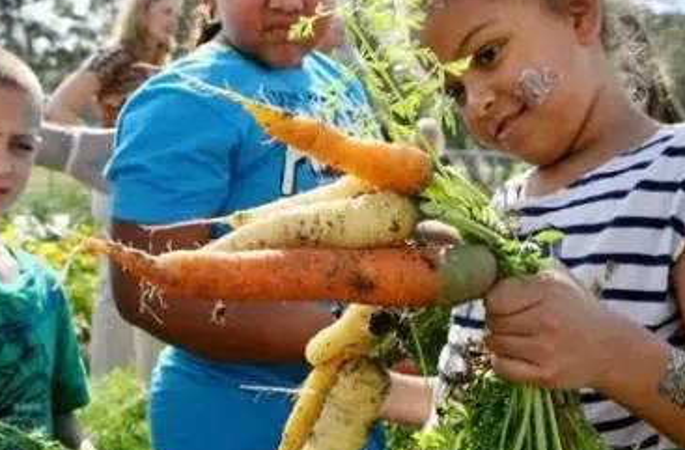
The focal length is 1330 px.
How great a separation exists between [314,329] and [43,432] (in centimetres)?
62

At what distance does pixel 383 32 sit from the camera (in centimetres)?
143

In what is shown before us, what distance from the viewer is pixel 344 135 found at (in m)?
1.44

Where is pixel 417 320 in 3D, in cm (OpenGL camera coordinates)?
(9, -12, -166)

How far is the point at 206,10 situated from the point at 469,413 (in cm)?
119

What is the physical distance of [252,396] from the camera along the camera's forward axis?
2181 mm

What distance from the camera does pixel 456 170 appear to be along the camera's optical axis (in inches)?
57.1

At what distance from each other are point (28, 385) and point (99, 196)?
2417 mm

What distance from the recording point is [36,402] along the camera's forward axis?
238 cm

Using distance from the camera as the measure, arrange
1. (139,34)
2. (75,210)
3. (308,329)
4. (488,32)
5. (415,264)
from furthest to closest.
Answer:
(75,210)
(139,34)
(308,329)
(488,32)
(415,264)

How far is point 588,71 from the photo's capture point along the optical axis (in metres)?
1.65

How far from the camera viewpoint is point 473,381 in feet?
4.86

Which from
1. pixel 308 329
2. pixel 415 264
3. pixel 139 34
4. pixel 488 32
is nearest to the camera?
pixel 415 264

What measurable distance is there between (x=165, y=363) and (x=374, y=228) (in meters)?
0.99

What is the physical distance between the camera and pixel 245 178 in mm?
2139

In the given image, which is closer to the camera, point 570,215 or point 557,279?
point 557,279

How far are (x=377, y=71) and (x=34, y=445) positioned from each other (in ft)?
3.60

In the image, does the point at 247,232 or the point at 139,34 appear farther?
the point at 139,34

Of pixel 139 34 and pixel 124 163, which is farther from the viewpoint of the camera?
pixel 139 34

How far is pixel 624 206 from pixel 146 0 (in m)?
3.71

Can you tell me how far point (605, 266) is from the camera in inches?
61.3

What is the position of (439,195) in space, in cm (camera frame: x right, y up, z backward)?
(10, 3, -140)

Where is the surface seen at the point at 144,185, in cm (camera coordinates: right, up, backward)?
(-31, 6, -206)
